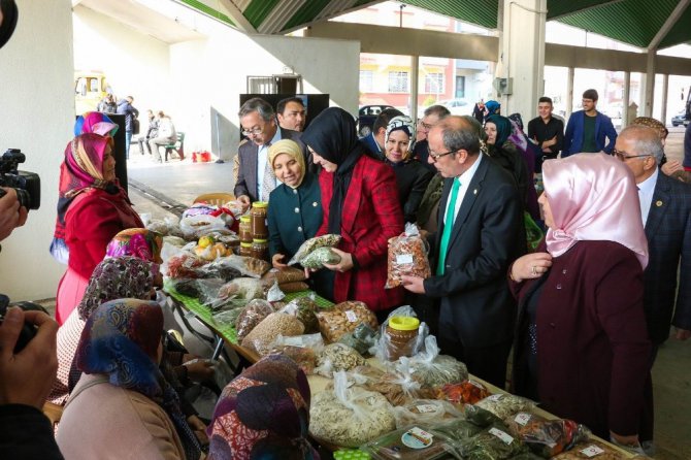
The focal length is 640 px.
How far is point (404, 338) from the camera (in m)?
2.291
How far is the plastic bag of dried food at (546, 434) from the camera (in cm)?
171.9
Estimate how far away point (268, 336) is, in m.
2.510
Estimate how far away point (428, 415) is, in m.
1.903
